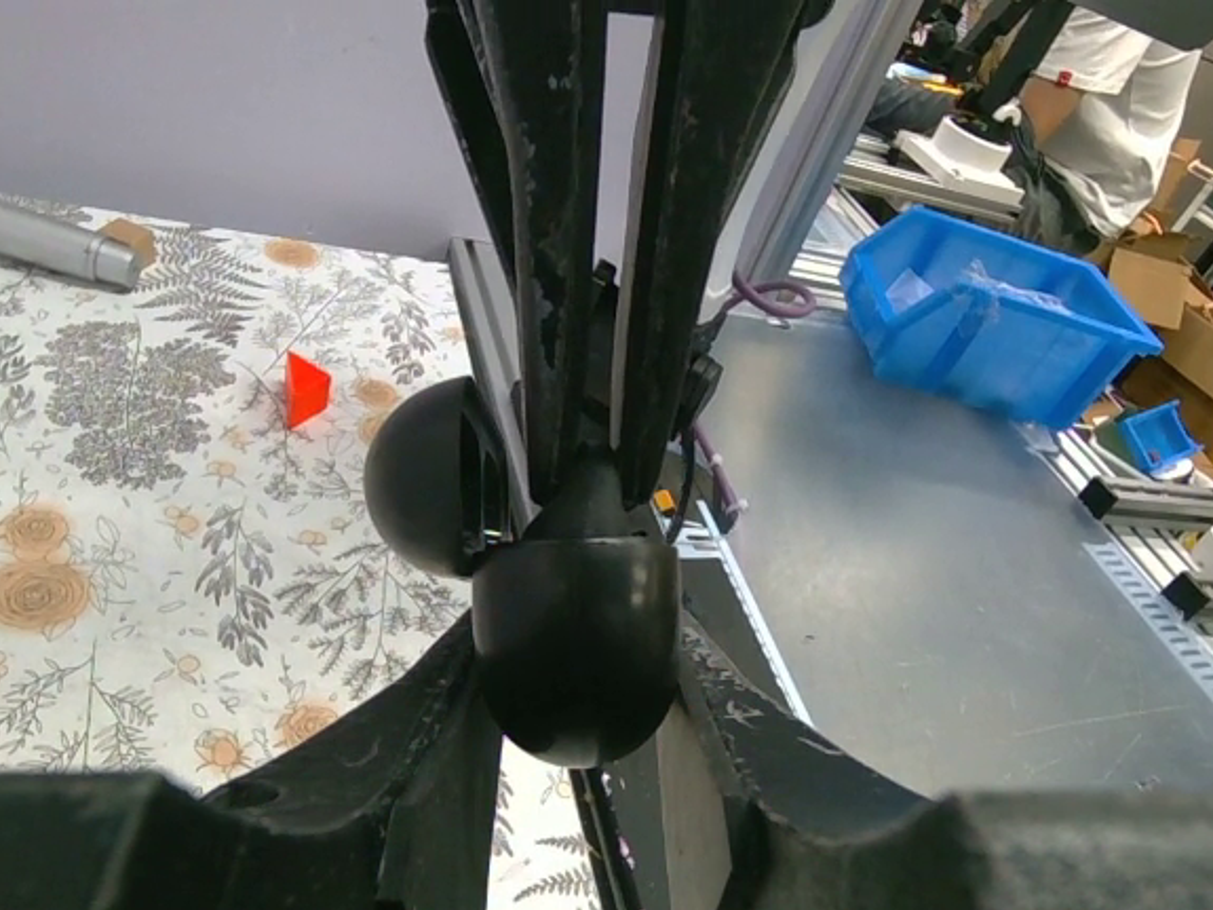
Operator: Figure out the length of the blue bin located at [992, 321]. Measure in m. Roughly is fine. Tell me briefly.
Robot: The physical length of the blue bin located at [992, 321] comes to roughly 0.26 m.
